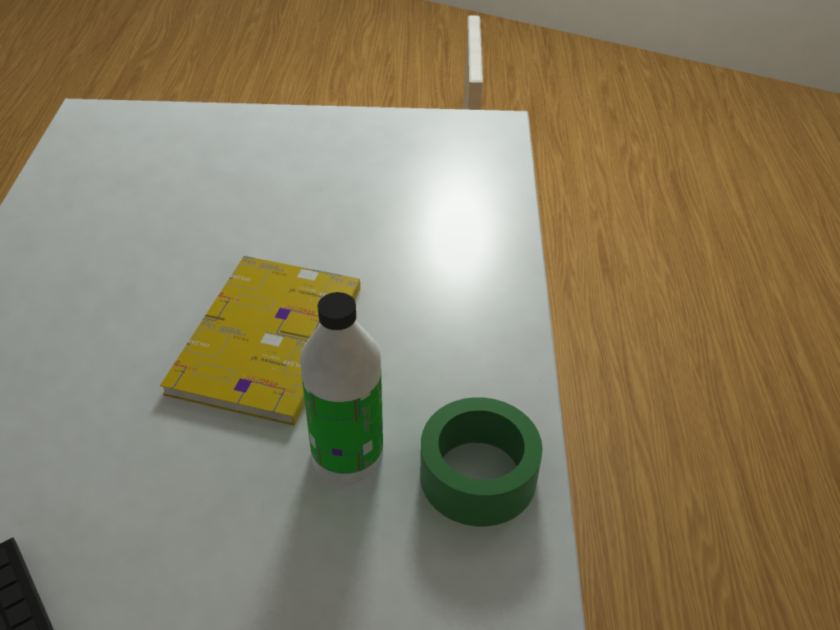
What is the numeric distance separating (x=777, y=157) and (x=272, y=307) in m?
1.842

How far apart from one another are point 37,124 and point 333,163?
1.601 m

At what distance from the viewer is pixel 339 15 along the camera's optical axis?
290.8 cm

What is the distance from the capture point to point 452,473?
0.750 meters

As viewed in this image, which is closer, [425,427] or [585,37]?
[425,427]

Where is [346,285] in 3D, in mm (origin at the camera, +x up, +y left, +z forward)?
(33, 81, 968)

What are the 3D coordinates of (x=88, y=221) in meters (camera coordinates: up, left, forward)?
(0.114, 0.403, 1.066)

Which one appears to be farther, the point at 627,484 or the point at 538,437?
the point at 627,484

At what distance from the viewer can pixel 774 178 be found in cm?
228.1

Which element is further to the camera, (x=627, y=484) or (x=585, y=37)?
(x=585, y=37)

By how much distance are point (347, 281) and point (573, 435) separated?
0.836 meters

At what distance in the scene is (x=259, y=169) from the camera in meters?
1.148

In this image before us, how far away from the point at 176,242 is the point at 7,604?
47.0 centimetres

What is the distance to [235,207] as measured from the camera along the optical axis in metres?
1.088

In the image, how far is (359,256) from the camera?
102.6cm

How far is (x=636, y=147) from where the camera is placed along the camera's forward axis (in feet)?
7.795

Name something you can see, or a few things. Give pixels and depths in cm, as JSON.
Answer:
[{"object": "book", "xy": [255, 340], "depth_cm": 90.5}]

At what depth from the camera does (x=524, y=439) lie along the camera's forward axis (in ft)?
2.550
